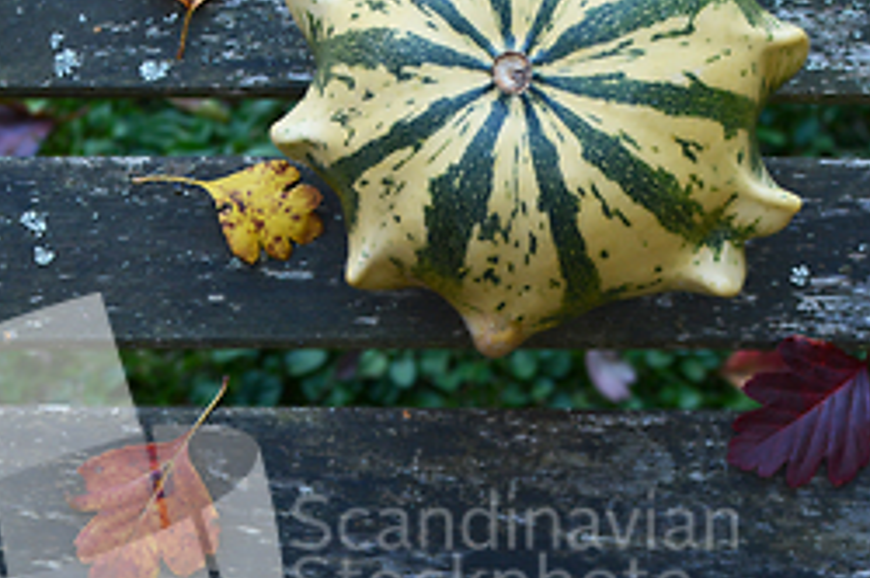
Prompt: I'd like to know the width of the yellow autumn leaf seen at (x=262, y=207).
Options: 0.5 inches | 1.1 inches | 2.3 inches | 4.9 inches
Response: 1.1 inches

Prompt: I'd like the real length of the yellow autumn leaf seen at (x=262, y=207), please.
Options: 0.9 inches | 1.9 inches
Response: 1.9 inches

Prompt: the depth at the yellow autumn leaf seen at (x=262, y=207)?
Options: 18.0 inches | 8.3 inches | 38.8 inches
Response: 18.0 inches

